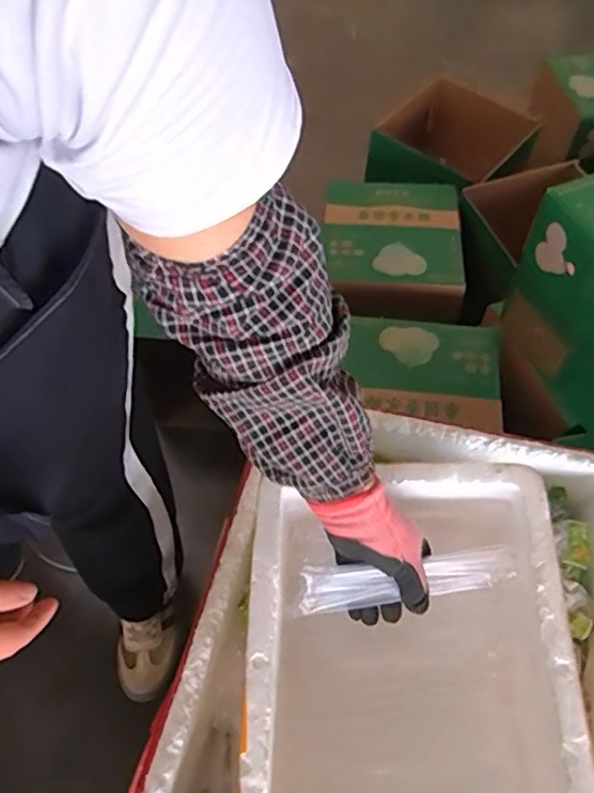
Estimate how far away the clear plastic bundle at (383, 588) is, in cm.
56.0
